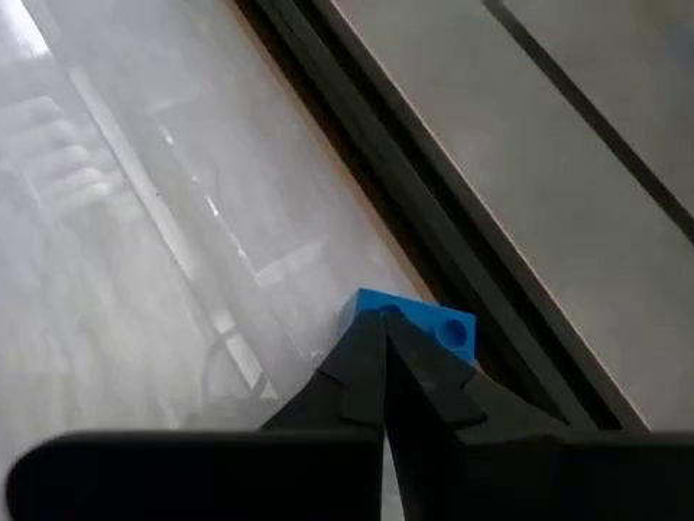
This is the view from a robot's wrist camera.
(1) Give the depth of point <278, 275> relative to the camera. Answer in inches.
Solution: 5.3 inches
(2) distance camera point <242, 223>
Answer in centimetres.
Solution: 13.7 centimetres
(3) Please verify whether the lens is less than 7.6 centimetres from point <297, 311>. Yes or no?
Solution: no
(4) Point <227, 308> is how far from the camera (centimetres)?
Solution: 12.8 centimetres
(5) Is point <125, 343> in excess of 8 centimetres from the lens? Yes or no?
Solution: yes
